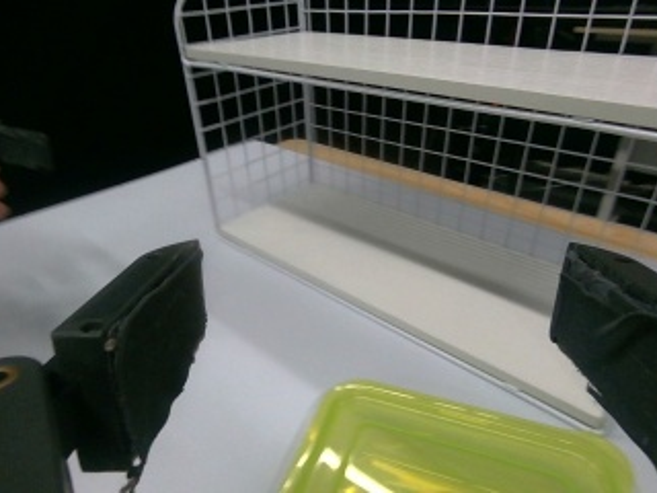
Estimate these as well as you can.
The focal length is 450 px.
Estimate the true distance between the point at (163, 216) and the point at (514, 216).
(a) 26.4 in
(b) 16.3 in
b
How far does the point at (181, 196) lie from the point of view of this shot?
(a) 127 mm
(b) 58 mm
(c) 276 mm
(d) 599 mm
d
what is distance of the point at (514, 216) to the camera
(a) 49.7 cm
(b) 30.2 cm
a
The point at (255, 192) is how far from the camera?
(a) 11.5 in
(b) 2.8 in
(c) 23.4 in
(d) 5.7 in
c
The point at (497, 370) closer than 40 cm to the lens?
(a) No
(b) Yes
b
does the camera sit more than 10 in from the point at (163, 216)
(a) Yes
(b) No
a
